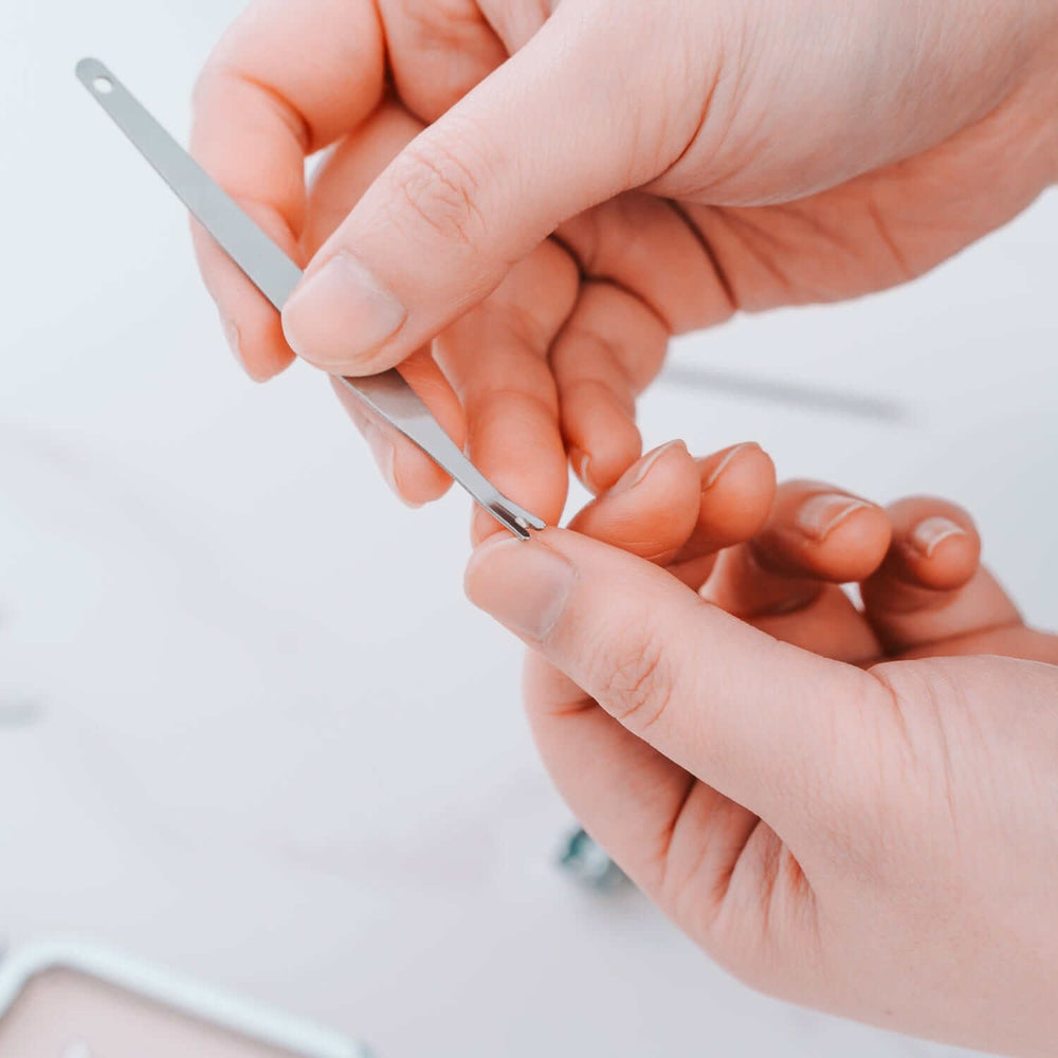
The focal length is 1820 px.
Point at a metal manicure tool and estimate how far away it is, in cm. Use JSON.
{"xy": [285, 283], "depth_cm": 25.0}
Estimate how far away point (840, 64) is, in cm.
26.5
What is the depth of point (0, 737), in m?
0.331
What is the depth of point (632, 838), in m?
0.260
